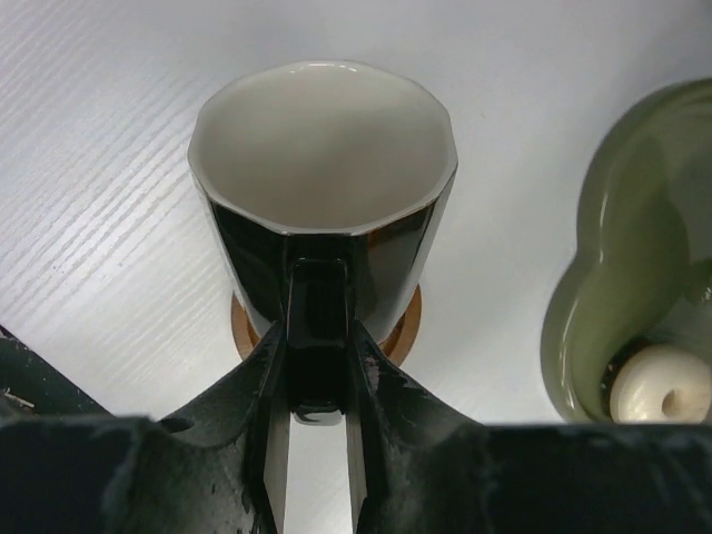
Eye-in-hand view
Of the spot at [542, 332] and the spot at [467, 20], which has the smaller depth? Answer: The spot at [467, 20].
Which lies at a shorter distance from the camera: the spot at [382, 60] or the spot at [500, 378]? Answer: The spot at [382, 60].
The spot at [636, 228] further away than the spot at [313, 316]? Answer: Yes.
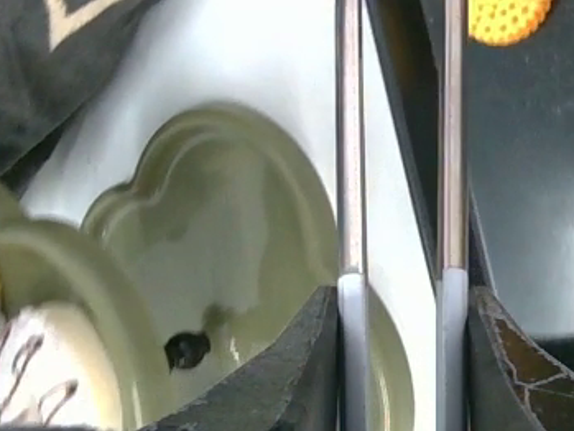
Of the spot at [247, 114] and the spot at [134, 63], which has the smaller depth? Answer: The spot at [247, 114].
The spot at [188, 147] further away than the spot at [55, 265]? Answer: Yes.
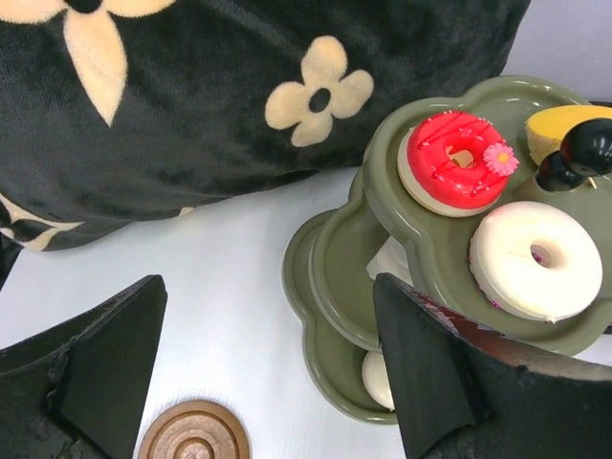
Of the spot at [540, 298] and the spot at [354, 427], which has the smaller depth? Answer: The spot at [540, 298].
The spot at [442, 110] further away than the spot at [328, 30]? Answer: No.
